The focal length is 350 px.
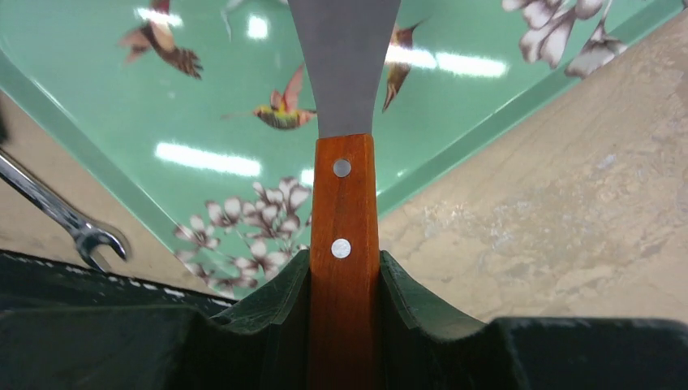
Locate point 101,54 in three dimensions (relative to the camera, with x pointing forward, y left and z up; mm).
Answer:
(258, 185, 107)

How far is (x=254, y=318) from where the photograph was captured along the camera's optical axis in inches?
2.94

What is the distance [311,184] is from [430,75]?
0.402ft

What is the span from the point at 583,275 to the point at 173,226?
0.363 m

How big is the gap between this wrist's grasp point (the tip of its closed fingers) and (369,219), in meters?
0.040

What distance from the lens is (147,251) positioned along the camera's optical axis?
317 millimetres

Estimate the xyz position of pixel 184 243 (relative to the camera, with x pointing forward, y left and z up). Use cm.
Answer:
(30.4, 14.4, -3.8)

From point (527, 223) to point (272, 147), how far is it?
22.1 cm

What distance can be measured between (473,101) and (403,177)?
3.01 inches

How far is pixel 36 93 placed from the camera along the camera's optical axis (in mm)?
266

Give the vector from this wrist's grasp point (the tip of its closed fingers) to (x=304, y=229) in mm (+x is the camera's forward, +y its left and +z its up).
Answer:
(153, 37, 1)

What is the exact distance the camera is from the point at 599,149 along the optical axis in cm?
27.3

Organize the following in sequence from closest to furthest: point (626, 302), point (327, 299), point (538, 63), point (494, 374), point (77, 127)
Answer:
point (494, 374)
point (327, 299)
point (538, 63)
point (77, 127)
point (626, 302)

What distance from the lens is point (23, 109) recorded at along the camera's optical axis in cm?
25.7

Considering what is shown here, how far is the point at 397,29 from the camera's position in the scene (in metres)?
0.246

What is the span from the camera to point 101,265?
12.40 inches

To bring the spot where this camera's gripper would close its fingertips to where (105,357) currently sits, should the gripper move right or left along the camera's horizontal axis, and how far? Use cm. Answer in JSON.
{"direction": "left", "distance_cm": 2.0}

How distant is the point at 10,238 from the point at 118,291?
10.3 cm

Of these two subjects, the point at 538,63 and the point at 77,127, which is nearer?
the point at 538,63

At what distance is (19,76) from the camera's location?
10.34 inches

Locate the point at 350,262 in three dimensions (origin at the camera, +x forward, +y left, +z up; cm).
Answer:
(10.9, 0.0, -1.9)

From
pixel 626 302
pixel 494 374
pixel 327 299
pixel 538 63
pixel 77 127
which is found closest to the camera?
pixel 494 374

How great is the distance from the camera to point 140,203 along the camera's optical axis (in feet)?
0.953

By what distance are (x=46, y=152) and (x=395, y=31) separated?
0.296m

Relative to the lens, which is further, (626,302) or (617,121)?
(626,302)

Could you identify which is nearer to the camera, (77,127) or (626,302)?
(77,127)

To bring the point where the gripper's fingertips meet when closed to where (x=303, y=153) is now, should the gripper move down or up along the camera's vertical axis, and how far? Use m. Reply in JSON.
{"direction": "up", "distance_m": 0.063}
